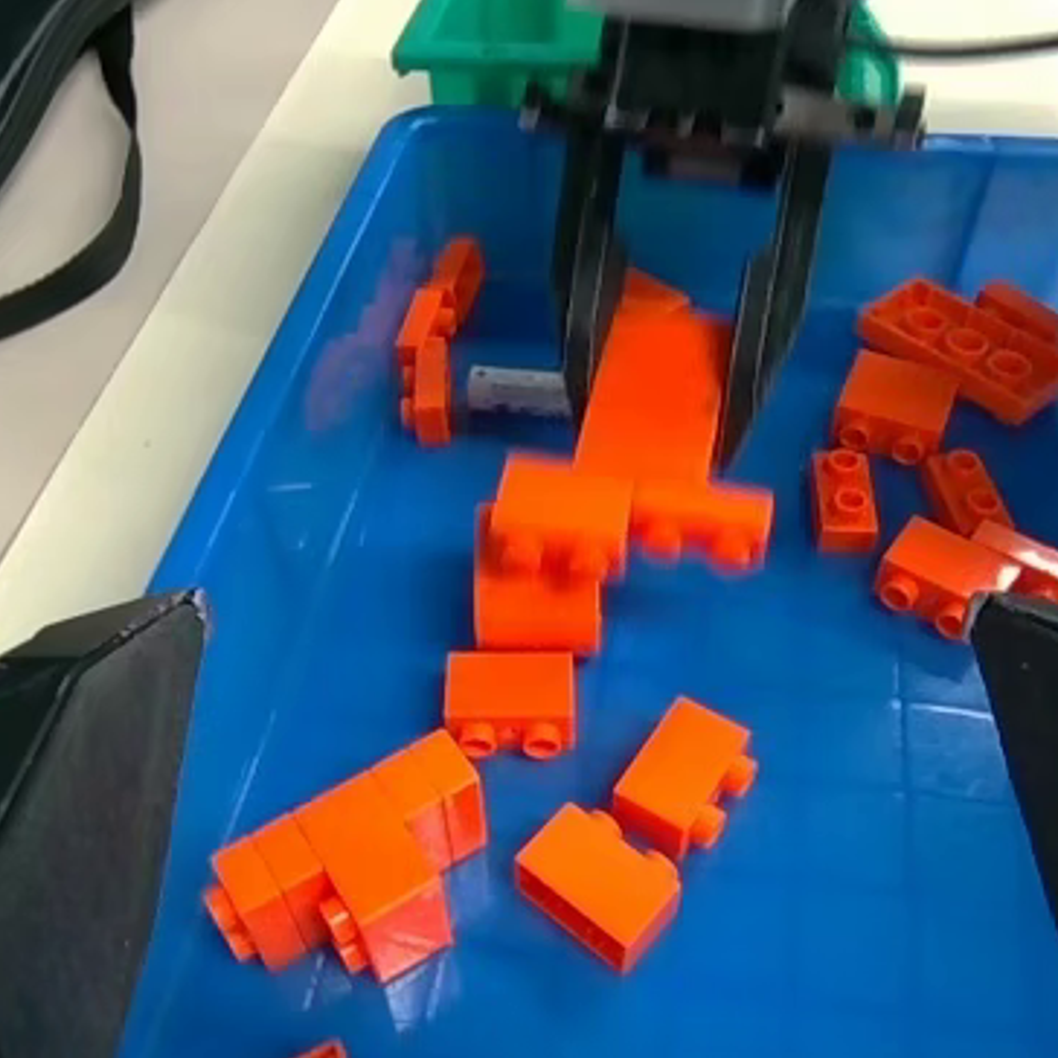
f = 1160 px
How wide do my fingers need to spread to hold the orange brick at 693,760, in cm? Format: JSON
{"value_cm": 2}
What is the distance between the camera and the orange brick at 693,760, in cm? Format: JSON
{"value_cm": 25}
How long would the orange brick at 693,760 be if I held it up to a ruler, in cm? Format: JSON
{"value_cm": 3}
